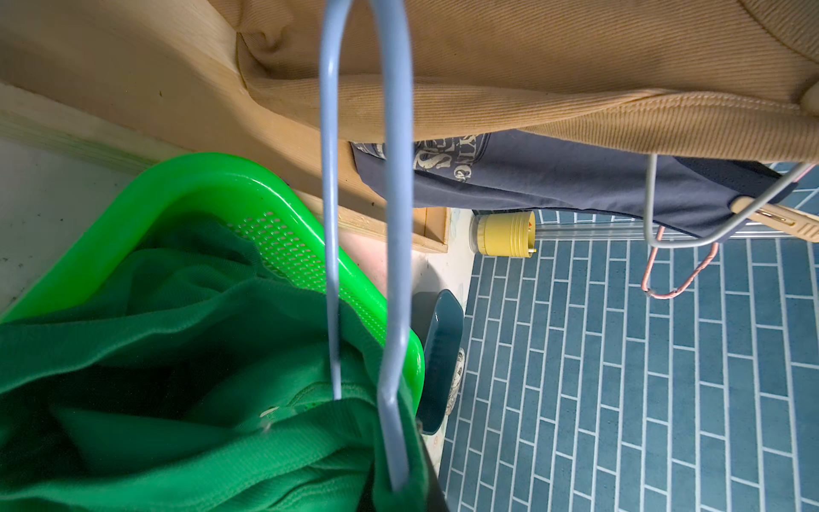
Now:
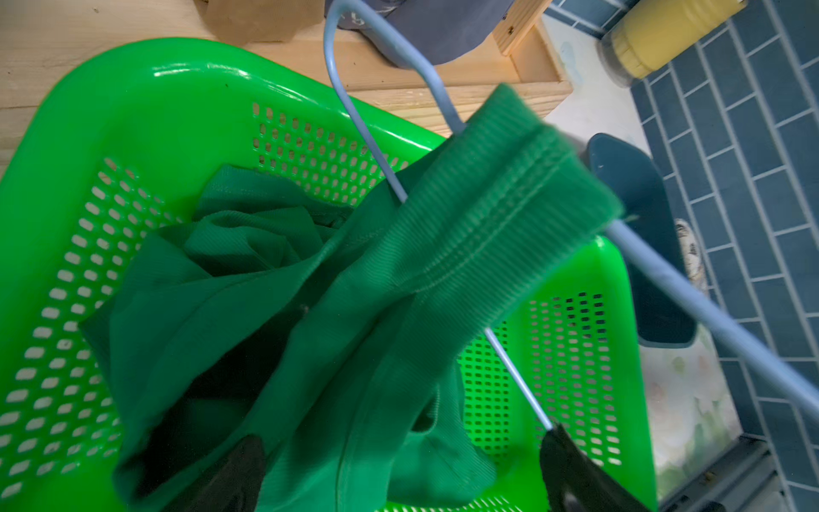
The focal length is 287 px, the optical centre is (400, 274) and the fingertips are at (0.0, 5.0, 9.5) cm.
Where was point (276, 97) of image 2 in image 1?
[287, 216]
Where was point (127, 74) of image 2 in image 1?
[211, 169]
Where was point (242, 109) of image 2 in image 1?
[259, 209]
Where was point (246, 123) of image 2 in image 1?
[254, 212]
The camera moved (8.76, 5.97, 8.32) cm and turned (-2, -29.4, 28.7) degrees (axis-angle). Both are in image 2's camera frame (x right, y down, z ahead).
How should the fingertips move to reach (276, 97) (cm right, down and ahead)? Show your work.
In image 1: (287, 216)
Lens distortion: small
With the camera's turn undone = (287, 216) rotated by (2, 29.4, -28.7) degrees = (419, 233)
Parallax in x = 419 − 276 = 143 px
Pixels from centre = 419 − 400 = 19 px
Depth = (focal length × move right − pixels from centre × move ahead) ÷ parallax = (287 × 8.76 − 19 × 8.32) ÷ 143 = (2514.12 − 158.08) ÷ 143 = 2356.04 ÷ 143 = 16.5 cm
Right of the camera ≈ -7.1 cm
Down from the camera ≈ -9.6 cm
From the fingertips = (right, down, depth) − fingertips = (-7.1, -9.6, 16.5) − (0.0, 5.0, 9.5) = (-7.1, -14.6, 7.0) cm
Would the fingertips close on that exact spot? no
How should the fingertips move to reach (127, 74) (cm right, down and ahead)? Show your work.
In image 1: (211, 169)
Lens distortion: small
With the camera's turn undone = (211, 169) rotated by (2, 29.4, -28.7) degrees = (352, 232)
Parallax in x = 352 − 127 = 225 px
Pixels from centre = 352 − 400 = -48 px
Depth = (focal length × move right − pixels from centre × move ahead) ÷ parallax = (287 × 8.76 − (-48) × 8.32) ÷ 225 = (2514.12 − (-399.36)) ÷ 225 = 2913.48 ÷ 225 = 12.9 cm
Right of the camera ≈ -12.2 cm
Down from the camera ≈ -8.5 cm
From the fingertips = (right, down, depth) − fingertips = (-12.2, -8.5, 12.9) − (0.0, 5.0, 9.5) = (-12.2, -13.5, 3.4) cm
Would the fingertips close on that exact spot? no
